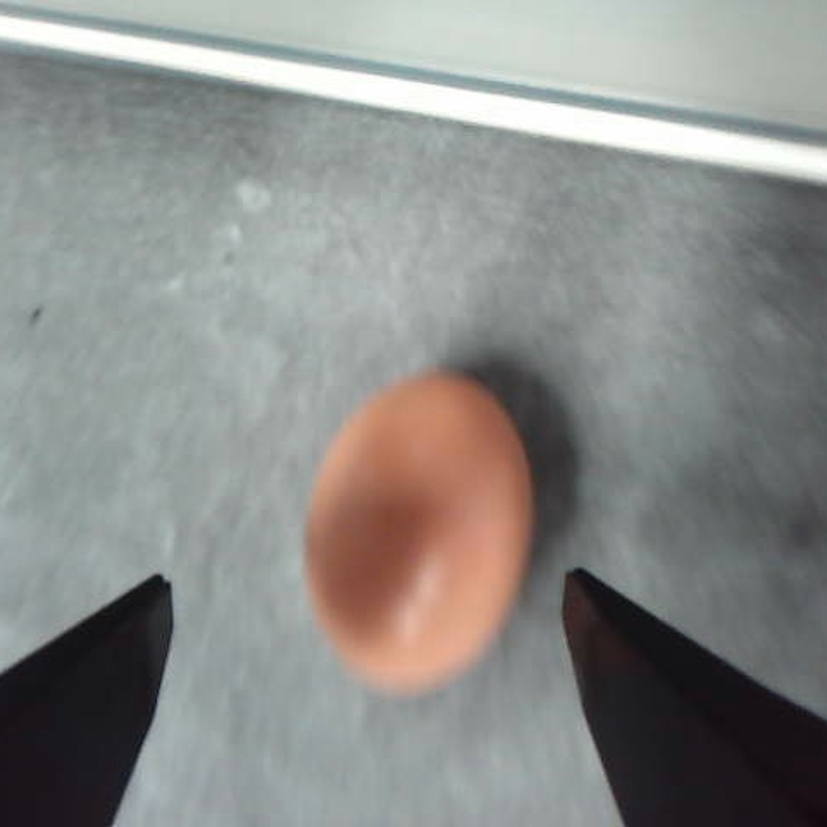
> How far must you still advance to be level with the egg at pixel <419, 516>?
18 mm
